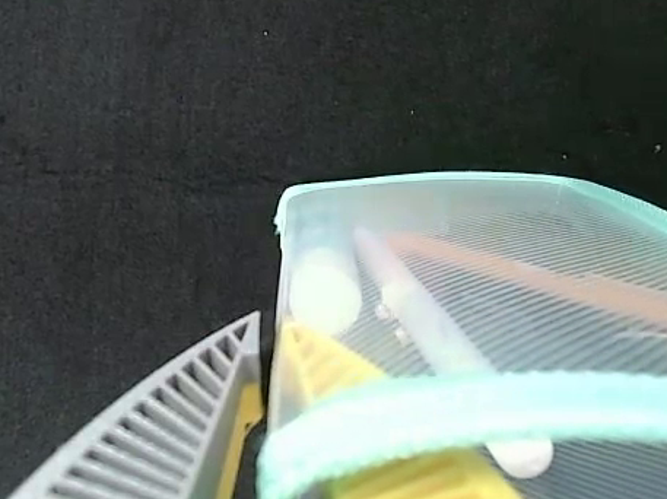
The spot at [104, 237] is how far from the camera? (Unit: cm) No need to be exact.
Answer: 24
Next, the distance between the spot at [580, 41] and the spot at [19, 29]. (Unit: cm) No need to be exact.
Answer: 21
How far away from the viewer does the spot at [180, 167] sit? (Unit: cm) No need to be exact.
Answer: 24
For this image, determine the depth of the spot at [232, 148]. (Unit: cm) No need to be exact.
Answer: 24
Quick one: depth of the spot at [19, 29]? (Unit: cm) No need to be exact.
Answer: 24
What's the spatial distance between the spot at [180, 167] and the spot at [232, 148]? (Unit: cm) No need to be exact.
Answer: 2
